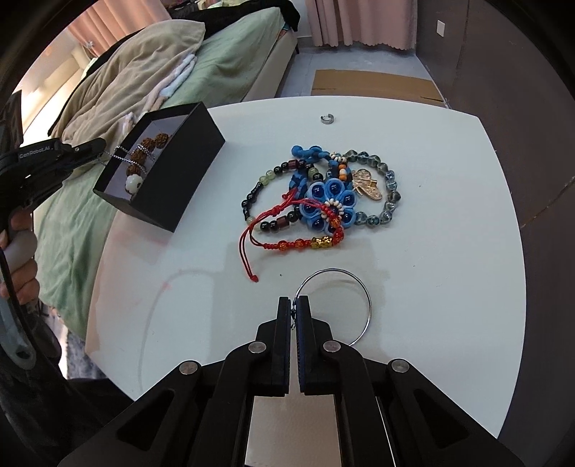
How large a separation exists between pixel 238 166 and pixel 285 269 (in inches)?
4.44

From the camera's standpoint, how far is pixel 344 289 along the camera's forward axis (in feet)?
0.47

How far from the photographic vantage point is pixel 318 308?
5.59 inches

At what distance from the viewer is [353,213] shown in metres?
0.14

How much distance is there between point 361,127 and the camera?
0.18m

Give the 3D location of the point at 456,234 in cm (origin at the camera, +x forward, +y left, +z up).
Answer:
(13.3, -12.6, 0.9)

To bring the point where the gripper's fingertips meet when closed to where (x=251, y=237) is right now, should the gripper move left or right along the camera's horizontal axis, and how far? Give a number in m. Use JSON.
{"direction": "left", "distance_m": 0.031}

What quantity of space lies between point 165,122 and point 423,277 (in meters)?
0.30

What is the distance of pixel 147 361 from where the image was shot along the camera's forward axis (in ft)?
0.49

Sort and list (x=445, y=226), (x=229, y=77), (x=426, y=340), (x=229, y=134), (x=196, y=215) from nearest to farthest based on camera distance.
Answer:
(x=426, y=340) → (x=445, y=226) → (x=196, y=215) → (x=229, y=134) → (x=229, y=77)

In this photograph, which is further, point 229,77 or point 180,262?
point 229,77

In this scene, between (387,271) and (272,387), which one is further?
(387,271)

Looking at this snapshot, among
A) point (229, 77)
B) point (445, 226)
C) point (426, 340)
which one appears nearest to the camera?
point (426, 340)

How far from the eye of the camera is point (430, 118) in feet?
0.56

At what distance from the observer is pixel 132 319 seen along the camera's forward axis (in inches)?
6.59

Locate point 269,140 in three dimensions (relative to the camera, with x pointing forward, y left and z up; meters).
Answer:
(0.202, 0.021, 0.106)

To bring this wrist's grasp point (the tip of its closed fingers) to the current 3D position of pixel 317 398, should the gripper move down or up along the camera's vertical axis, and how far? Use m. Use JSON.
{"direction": "down", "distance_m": 0.063}

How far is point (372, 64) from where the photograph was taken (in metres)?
0.90

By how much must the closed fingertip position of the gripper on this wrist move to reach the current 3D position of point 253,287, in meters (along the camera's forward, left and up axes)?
(0.027, 0.028, 0.008)

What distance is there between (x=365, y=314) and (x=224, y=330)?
0.325 ft

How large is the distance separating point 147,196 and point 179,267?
0.07m

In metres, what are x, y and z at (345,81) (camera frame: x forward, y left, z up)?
(0.868, -0.277, 0.839)

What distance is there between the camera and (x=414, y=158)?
16.2 centimetres

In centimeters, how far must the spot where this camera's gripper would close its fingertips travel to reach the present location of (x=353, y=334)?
4.4

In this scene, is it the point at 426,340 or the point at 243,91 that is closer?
the point at 426,340

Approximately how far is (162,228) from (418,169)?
0.782 ft

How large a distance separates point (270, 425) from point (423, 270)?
15.2 centimetres
